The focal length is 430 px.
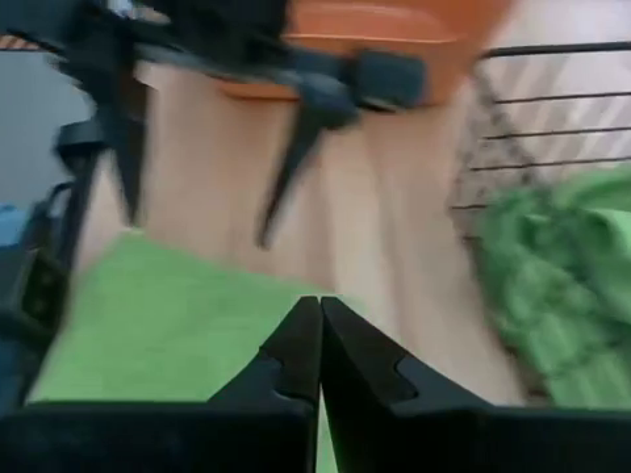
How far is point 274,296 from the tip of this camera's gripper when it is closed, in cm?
15.6

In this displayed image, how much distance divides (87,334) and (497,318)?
0.26 meters

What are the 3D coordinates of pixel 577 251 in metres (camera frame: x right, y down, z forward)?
(0.159, 0.009, 0.272)

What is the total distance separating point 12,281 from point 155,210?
114mm

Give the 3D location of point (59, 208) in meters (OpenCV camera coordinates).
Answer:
(-0.196, -0.022, 0.311)

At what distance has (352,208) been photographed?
1.100ft

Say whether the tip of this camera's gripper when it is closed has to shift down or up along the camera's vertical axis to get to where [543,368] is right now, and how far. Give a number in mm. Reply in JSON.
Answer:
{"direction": "down", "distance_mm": 61}

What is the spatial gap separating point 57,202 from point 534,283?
339 millimetres

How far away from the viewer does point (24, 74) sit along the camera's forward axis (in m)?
1.55

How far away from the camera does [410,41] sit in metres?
0.33

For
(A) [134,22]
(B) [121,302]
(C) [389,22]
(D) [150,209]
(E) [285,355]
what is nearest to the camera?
(E) [285,355]

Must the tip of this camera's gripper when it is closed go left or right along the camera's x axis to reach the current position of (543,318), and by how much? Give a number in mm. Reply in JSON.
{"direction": "right", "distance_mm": 140}

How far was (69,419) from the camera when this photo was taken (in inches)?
1.29

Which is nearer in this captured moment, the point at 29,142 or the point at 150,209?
the point at 150,209

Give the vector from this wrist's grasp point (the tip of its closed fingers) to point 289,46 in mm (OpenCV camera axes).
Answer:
(-14, -105, 83)

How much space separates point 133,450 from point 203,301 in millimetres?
225

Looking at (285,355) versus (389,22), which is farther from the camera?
(389,22)

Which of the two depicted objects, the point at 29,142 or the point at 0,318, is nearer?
the point at 0,318

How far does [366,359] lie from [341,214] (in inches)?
10.27

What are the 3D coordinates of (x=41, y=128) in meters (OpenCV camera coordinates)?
(-0.961, -0.381, 1.416)

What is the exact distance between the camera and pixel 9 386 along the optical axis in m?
0.24

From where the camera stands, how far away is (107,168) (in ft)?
1.10

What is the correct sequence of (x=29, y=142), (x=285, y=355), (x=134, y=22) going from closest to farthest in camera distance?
(x=285, y=355) → (x=134, y=22) → (x=29, y=142)

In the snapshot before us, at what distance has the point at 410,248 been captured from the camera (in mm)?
320

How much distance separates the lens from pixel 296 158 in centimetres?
19.5

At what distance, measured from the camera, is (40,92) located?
151.0cm

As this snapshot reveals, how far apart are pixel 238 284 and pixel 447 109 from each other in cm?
26.5
